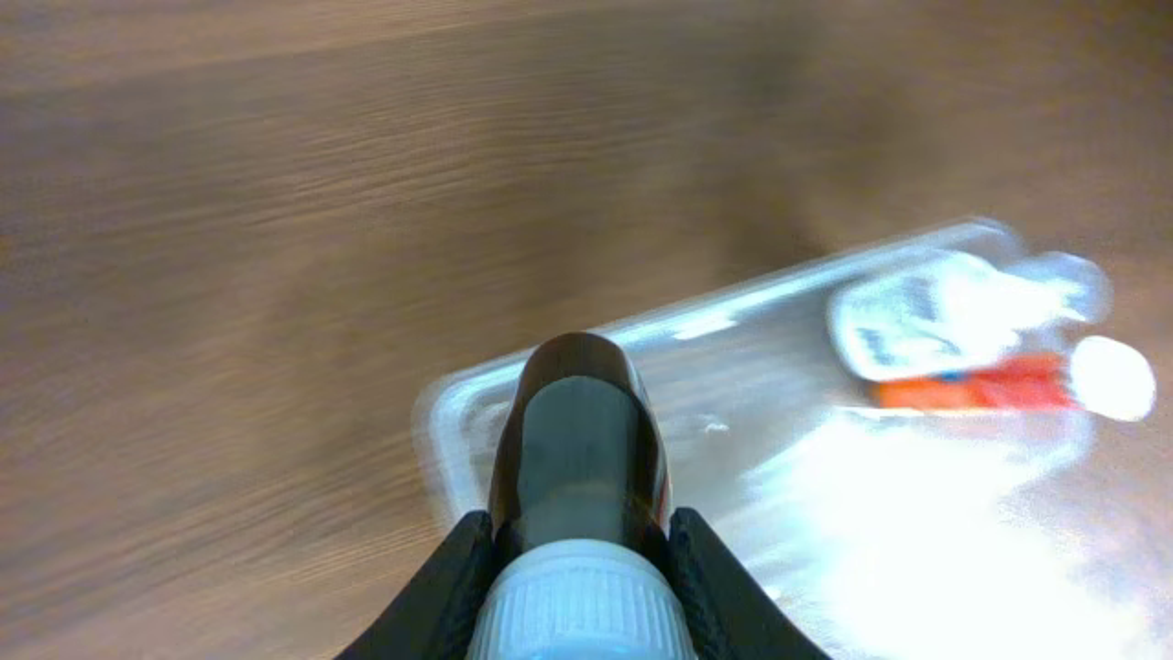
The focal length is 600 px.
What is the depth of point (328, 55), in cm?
35.6
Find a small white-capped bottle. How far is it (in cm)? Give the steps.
Location: (930, 319)
Edges: (962, 254), (977, 367)
Size in pixels = √((977 - 962)² + (367 - 254)²) = 114 px
True size ≈ 5.9 cm
Depth = focal length · true size / size in pixels = 600 · 5.9 / 114 = 31.1 cm
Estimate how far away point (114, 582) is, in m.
0.291
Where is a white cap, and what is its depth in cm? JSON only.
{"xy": [580, 604], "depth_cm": 6.8}
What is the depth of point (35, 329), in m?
0.301
